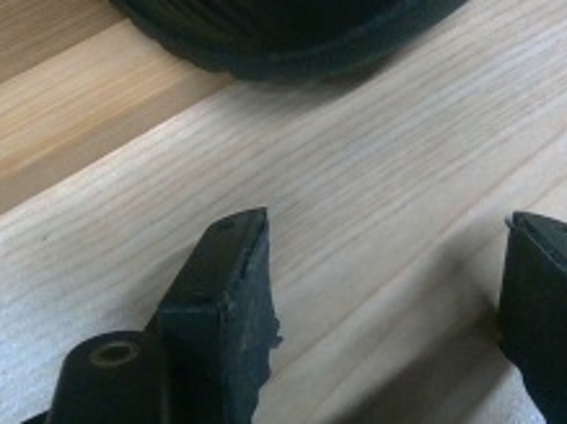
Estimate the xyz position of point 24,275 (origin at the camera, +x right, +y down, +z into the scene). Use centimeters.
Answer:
(-5.1, 1.3, 11.5)

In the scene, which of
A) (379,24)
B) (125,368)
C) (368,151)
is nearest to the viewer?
(125,368)

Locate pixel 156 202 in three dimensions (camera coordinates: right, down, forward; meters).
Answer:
(-0.026, -0.002, 0.119)

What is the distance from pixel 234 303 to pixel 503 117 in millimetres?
79

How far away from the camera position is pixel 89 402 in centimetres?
6.1

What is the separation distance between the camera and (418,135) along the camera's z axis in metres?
0.120

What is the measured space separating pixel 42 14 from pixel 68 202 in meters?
0.045

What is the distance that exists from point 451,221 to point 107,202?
0.071 m

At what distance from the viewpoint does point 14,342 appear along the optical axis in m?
0.110

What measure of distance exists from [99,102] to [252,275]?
57 millimetres

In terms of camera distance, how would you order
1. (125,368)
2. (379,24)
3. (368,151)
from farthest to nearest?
1. (368,151)
2. (379,24)
3. (125,368)

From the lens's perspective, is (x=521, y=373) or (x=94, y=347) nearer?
(x=94, y=347)

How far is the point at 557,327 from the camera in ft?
0.236

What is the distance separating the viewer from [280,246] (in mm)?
113

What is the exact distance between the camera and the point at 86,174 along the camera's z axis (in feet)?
0.401

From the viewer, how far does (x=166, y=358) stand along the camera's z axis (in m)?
0.069

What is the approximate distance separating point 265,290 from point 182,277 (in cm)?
1.6

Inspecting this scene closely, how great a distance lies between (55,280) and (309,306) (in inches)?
1.97

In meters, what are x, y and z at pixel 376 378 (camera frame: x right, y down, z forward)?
(0.017, 0.031, 0.102)

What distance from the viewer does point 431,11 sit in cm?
9.6

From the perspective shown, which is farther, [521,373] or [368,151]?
[368,151]

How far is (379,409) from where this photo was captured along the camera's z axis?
0.327 ft

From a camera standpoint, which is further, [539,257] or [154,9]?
[154,9]
